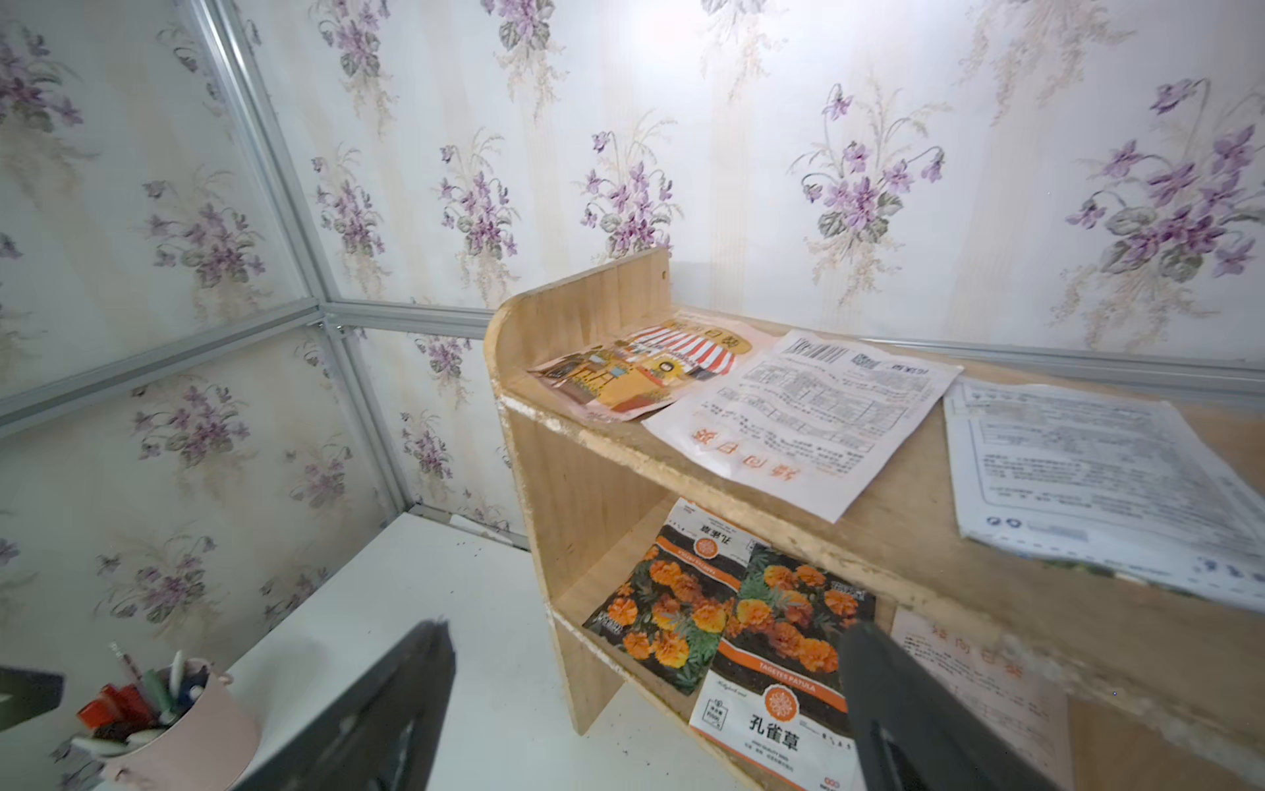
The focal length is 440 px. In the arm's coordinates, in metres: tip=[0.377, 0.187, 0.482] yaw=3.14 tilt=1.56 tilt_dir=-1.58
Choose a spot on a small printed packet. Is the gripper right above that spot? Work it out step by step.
Small printed packet: at (665, 614)
Going straight down, the gripper lands at: (653, 771)
Gap right in the image ≈ 0.005 m
Gap up in the image ≈ 0.202 m
Image right, in the arm's axes = (cos(yaw), sin(yaw)) = (cos(3.14), sin(3.14)) = (-1.000, 0.002)
Image up, in the arm's axes = (-sin(yaw), cos(yaw)) = (-0.002, -1.000)
Move = gap right · image right + gap up · image up = 0.005 · (-1.000, 0.002) + 0.202 · (-0.002, -1.000) = (-0.005, -0.202) m
Goal = tip + move = (0.377, 0.187) + (-0.005, -0.202) = (0.372, -0.015) m
Length of the move = √((-0.005)² + (-0.202)²) = 0.202 m
Lined up (within 0.02 m)? 0.202 ≥ 0.02, so no
